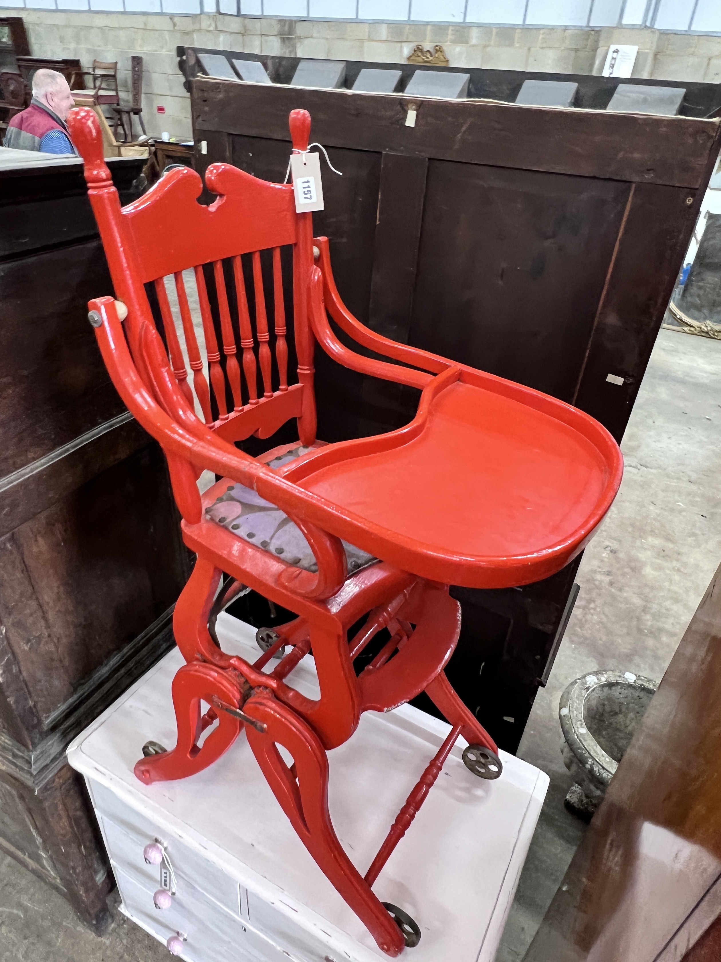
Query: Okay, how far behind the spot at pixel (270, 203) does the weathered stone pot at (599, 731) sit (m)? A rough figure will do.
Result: 0.6
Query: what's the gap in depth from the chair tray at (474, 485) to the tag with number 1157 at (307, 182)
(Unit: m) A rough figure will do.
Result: 0.2
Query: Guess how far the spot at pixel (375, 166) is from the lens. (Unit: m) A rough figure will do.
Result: 1.2
